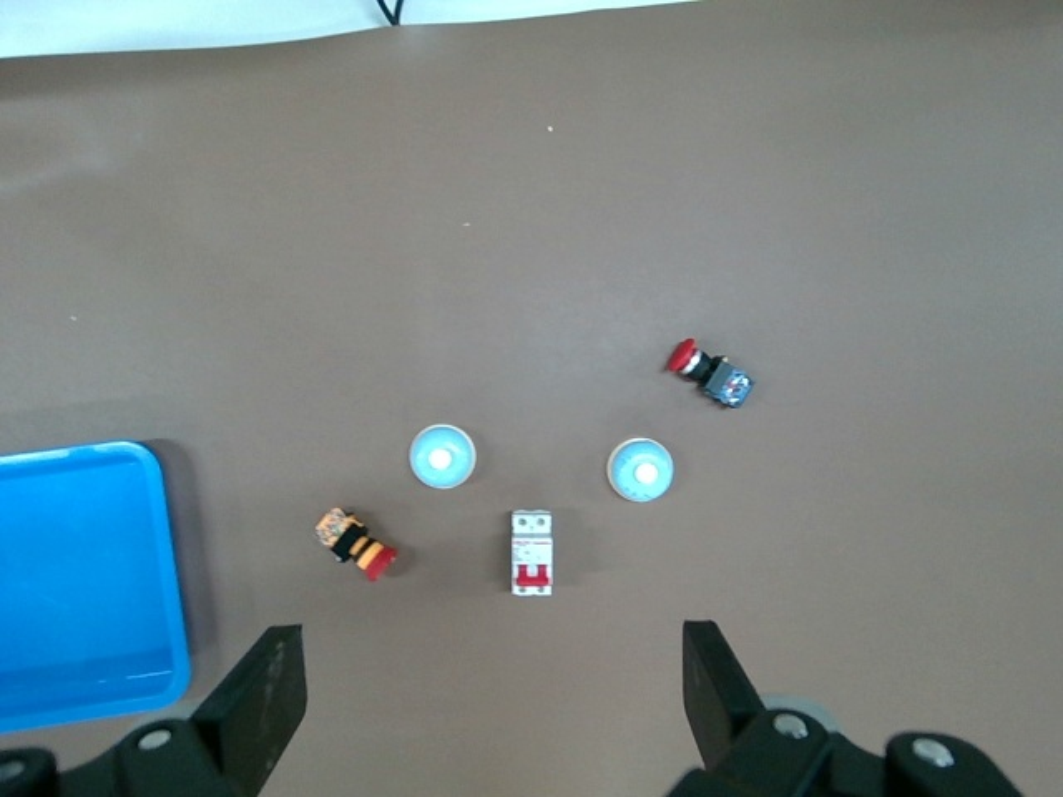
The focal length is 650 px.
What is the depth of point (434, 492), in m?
0.65
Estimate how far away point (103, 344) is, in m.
0.64
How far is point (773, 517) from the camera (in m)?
0.65
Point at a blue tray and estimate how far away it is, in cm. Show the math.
Pixel: (93, 646)
Edge pixels: (62, 448), (97, 717)
Span in the image = √((97 - 62)² + (717 - 448)²) = 271 px
Real span ≈ 26.0 cm
Distance = focal length × real span / span in the image = 650 × 26.0 / 271 = 62.4 cm
